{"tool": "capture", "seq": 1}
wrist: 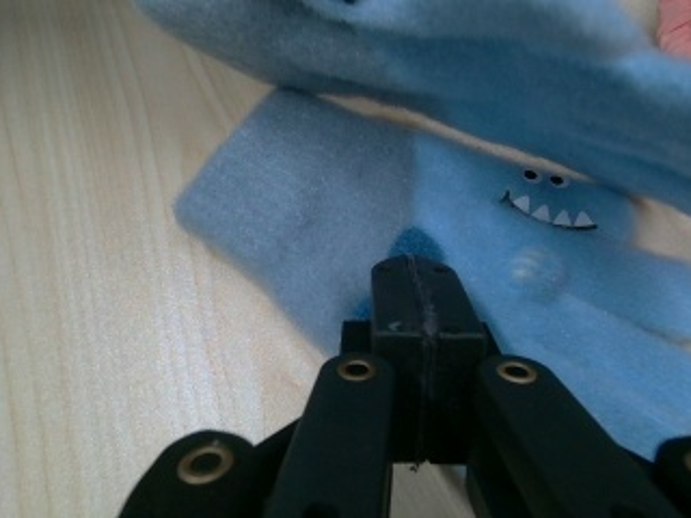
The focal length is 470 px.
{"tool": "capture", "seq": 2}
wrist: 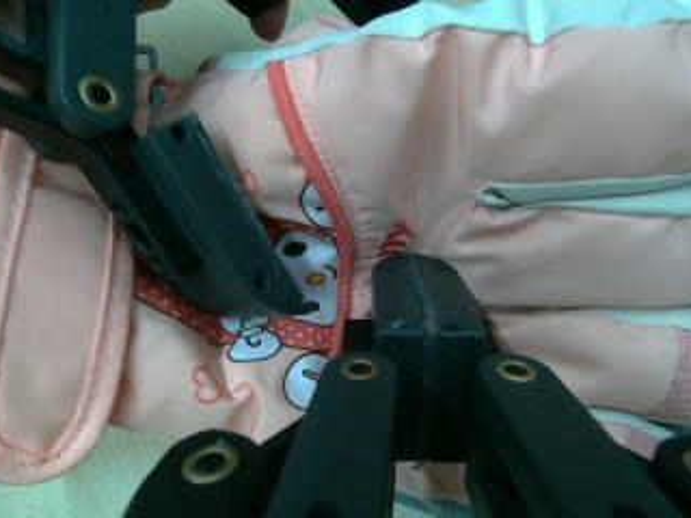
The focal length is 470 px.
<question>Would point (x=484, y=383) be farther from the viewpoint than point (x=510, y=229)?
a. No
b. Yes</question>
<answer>a. No</answer>
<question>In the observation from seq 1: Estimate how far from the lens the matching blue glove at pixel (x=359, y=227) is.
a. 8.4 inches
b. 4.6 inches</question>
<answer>b. 4.6 inches</answer>
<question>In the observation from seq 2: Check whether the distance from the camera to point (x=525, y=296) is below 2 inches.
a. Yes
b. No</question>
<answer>b. No</answer>
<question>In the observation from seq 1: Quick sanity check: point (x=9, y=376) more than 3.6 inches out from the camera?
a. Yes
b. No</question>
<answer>a. Yes</answer>
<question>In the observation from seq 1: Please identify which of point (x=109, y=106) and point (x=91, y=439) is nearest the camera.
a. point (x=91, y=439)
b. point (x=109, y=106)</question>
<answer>a. point (x=91, y=439)</answer>
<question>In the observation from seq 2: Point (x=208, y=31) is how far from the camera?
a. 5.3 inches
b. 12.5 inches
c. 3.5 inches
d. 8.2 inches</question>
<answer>d. 8.2 inches</answer>
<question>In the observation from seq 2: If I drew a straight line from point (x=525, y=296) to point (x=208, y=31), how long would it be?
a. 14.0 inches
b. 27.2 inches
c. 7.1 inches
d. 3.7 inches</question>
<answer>c. 7.1 inches</answer>
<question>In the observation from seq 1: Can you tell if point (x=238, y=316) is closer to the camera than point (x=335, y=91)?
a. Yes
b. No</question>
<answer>a. Yes</answer>
